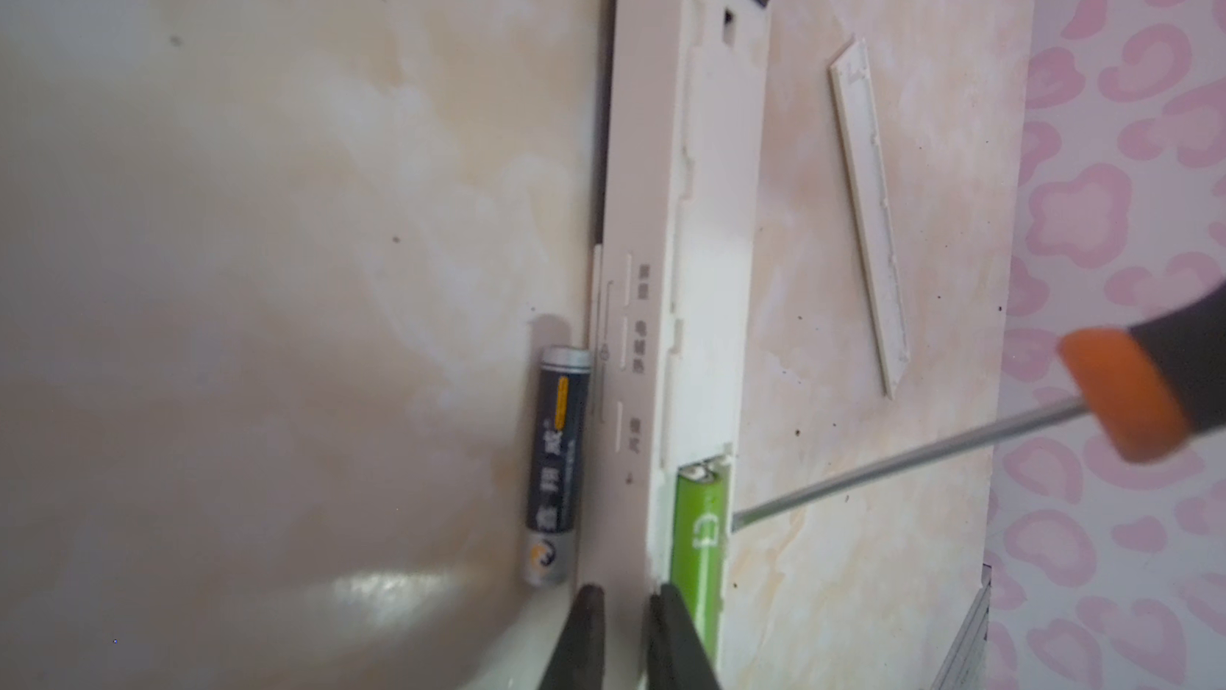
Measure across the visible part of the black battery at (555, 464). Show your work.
Physical size ≈ 4.6 cm
Edges: (544, 584), (567, 346)
Apparent size = sqrt((567 - 544)^2 + (584 - 346)^2) = 239 px
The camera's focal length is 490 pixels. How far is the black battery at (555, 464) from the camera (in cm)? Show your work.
Distance from the camera = focal length * physical size / apparent size = 490 * 4.6 / 239 = 9.4 cm
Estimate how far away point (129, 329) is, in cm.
5.7
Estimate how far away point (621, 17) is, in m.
0.094
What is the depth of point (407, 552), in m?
0.082
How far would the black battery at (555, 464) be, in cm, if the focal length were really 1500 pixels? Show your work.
Distance from the camera = focal length * physical size / apparent size = 1500 * 4.6 / 239 = 28.9 cm
